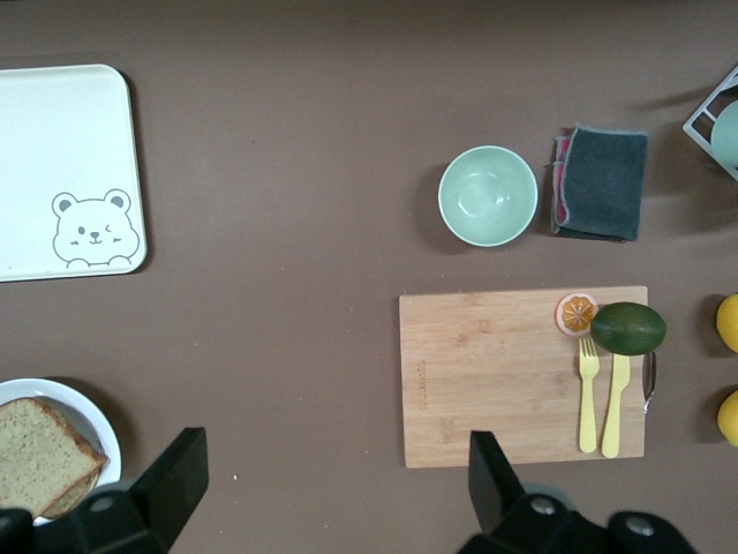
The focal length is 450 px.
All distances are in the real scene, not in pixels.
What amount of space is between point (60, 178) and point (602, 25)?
0.730m

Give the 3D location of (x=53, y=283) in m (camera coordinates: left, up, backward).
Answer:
(0.431, -0.006, -0.598)

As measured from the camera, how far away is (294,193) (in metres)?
0.587

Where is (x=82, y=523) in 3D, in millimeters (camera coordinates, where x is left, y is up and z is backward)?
(65, -55, -99)

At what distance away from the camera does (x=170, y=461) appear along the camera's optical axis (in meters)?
0.126

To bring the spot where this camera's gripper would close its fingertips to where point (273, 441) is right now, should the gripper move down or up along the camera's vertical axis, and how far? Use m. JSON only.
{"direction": "down", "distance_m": 0.166}

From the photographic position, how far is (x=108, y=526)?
98mm

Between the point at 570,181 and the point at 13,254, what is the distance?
736 mm

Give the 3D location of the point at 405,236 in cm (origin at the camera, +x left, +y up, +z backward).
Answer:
(-4.4, 5.7, -59.1)

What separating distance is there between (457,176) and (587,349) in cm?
28.5

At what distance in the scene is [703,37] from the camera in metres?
0.566

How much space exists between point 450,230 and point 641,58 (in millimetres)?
329

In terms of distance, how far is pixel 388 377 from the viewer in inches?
24.01

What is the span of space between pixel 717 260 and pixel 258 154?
62.7 centimetres

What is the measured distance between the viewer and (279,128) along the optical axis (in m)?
0.578

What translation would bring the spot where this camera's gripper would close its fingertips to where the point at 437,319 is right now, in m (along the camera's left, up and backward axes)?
(-0.097, 0.007, -0.424)

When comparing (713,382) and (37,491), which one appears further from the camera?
(713,382)

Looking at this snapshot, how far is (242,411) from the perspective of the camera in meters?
0.615

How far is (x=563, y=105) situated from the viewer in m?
0.575

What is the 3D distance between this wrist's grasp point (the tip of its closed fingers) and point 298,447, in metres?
0.497

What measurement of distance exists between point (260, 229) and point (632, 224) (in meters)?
0.484

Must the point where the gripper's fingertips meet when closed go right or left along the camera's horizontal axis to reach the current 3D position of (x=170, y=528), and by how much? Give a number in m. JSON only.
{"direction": "left", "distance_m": 0.045}

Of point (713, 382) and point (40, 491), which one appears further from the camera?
point (713, 382)

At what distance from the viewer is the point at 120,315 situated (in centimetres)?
60.3
